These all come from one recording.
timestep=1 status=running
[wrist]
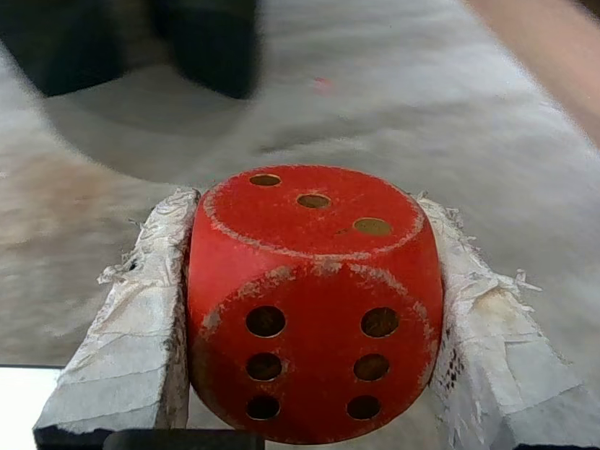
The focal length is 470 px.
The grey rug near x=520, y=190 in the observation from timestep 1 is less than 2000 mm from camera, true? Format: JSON {"value": true}
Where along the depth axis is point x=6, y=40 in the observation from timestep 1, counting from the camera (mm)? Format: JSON {"value_mm": 994}
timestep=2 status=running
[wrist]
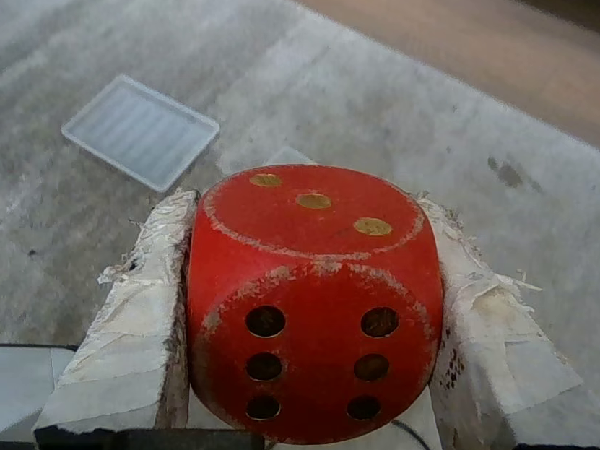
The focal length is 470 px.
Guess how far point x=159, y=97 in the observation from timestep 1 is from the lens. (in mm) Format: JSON {"value_mm": 1142}
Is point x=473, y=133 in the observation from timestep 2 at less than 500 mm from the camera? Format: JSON {"value": false}
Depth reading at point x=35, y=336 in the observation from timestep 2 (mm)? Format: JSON {"value_mm": 698}
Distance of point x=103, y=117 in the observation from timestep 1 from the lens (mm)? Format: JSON {"value_mm": 1095}
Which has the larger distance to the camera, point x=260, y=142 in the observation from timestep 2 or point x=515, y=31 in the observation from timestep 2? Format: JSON {"value": "point x=515, y=31 in the observation from timestep 2"}
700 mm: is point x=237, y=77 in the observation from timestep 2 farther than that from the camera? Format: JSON {"value": true}
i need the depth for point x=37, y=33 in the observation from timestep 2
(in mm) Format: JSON {"value_mm": 1031}
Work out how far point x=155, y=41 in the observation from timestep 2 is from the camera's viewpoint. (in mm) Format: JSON {"value_mm": 1025}
